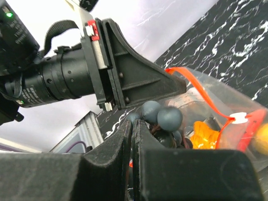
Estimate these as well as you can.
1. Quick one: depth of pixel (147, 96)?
I'd say 0.218 meters.
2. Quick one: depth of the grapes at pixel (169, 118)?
I'd say 0.141 meters.
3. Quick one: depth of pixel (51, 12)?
I'd say 0.524 meters.
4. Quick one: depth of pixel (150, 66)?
I'd say 0.209 meters.
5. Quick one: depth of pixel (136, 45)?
I'd say 0.681 meters.
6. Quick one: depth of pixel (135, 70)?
I'd say 0.212 meters.
